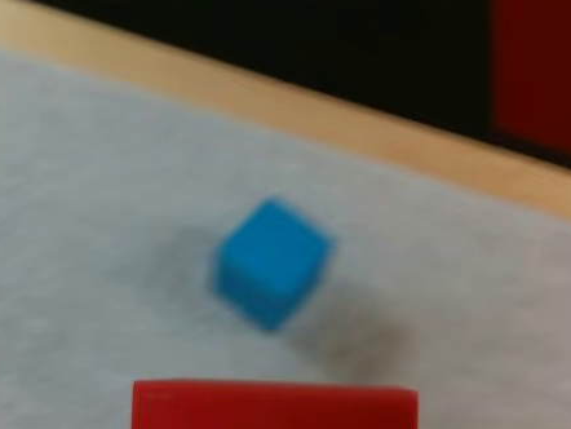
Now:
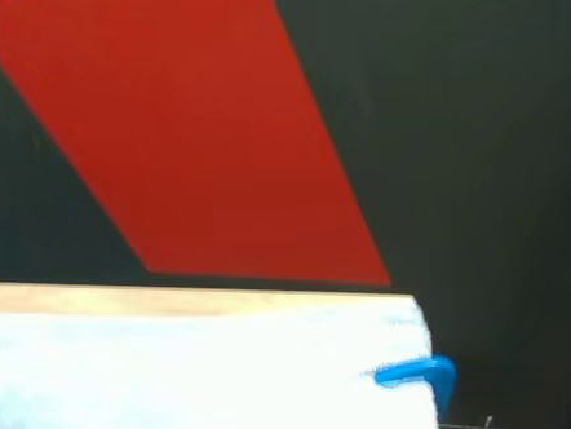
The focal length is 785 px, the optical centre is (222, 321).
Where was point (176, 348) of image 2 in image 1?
out of view
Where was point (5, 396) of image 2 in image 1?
[493, 323]
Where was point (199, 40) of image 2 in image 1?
out of view
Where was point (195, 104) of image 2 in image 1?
out of view
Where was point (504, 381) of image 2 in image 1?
out of view
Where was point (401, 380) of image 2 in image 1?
out of view
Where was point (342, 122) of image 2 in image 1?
out of view
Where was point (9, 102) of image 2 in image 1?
out of view
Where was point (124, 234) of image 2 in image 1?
[489, 76]
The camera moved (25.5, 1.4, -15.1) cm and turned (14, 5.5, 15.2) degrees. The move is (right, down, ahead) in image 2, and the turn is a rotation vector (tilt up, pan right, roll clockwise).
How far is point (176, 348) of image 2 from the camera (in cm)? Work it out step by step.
Match in image 1: out of view, so can't triangulate
Depth by eye ≈ 57.2 cm
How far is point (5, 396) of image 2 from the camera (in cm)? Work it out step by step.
Match in image 1: (493, 323)
Lens distortion: small
Without the rotation = (493, 323) rotated by (-14, -5.5, -15.2) degrees = (433, 452)
Shift in x = 433 - 5 = 428 px
Pixels from centre = 433 - 222 = 211 px
Depth = (focal length · move right - pixels from centre · move ahead) / shift = (785 · 25.5 - 211 · (-15.1)) / 428 = (20017.5 - (-3186.1)) / 428 = 23203.6 / 428 = 54.2 cm
